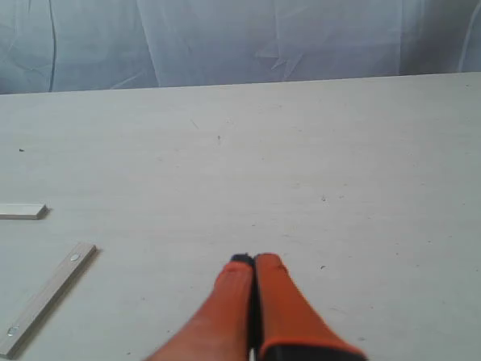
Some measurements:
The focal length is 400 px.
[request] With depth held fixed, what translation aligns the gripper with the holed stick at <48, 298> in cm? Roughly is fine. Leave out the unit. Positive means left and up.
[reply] (+17, -14)
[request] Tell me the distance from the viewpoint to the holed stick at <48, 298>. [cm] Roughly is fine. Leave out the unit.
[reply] 33
